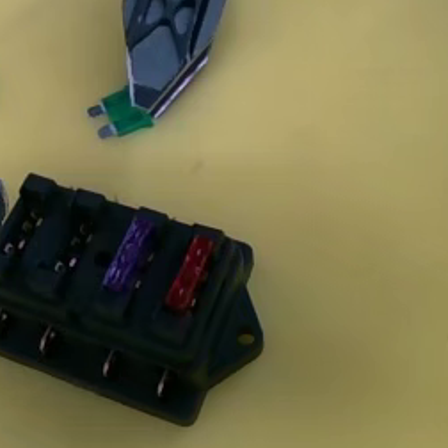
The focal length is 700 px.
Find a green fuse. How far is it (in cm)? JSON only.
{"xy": [114, 105], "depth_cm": 22.9}
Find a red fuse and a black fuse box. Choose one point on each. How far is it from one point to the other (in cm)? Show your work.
Red fuse: pixel (182, 296), depth ≈ 15.9 cm
Black fuse box: pixel (118, 299), depth ≈ 16.1 cm
Gap across the image ≈ 1.5 cm
Depth gap = 16.1 − 15.9 = 0.2 cm
Straight-line distance = √(gap across the image² + depth gap²) = √(1.5² + 0.2²) = 1.5 cm
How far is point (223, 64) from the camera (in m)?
0.241
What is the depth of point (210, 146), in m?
0.224
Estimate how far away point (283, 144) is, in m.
0.222
